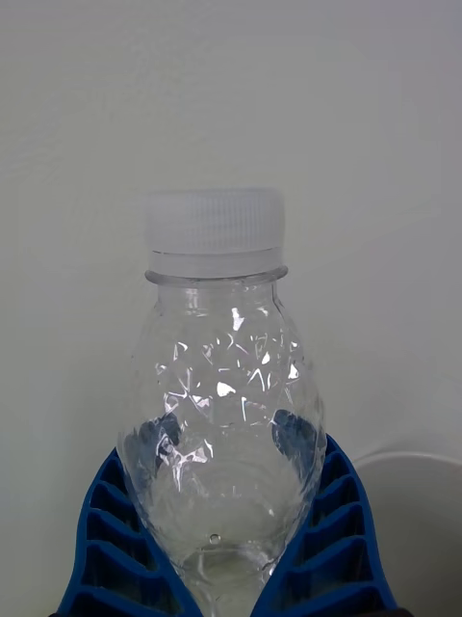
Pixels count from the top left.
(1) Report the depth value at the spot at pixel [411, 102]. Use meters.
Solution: 0.262
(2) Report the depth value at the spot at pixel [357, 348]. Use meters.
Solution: 0.301
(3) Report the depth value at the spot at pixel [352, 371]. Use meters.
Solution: 0.306
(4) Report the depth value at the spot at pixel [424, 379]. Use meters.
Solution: 0.354
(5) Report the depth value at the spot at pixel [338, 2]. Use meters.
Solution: 0.227
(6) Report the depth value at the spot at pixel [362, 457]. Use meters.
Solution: 0.345
